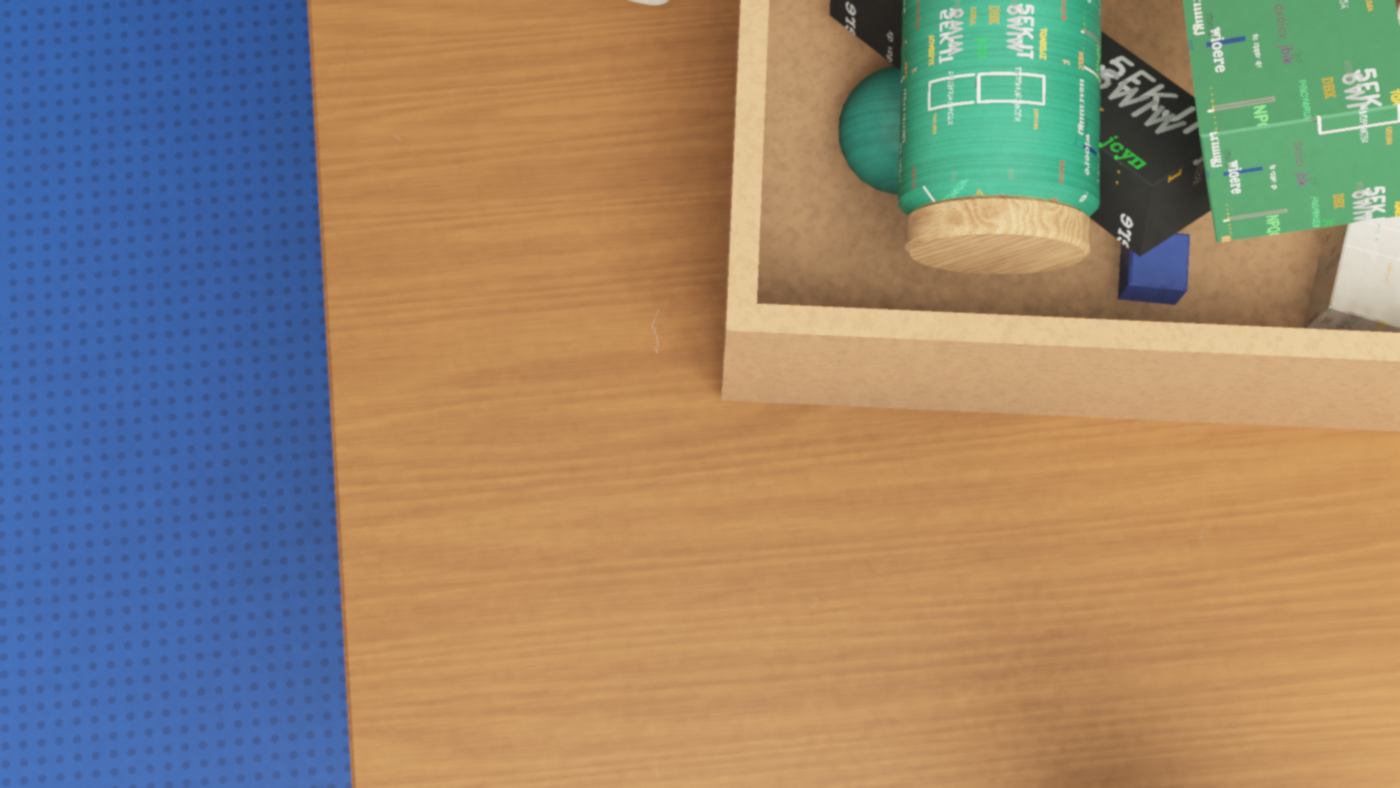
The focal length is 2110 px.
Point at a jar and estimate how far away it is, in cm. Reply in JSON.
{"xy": [999, 133], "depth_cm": 79.3}
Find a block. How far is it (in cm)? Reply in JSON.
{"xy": [1155, 272], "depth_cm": 91.6}
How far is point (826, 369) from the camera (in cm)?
86.8
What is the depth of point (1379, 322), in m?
0.896
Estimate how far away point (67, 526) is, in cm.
157.3
